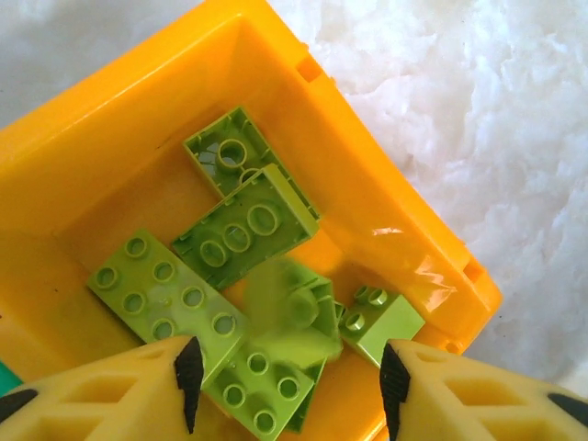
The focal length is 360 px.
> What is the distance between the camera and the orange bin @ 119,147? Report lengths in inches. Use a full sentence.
The range from the camera to the orange bin @ 119,147 is 5.1 inches.
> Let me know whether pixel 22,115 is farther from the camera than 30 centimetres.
no
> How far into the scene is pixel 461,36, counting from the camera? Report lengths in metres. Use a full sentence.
From the lens, pixel 461,36 is about 0.223 metres away.
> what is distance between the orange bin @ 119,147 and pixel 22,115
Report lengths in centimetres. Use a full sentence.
The 3D distance between the orange bin @ 119,147 and pixel 22,115 comes to 7.1 centimetres.
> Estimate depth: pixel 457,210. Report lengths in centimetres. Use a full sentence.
Seen from the camera, pixel 457,210 lies at a depth of 21.7 centimetres.
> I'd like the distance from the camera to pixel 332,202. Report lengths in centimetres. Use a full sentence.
The camera sees pixel 332,202 at a depth of 15.8 centimetres.
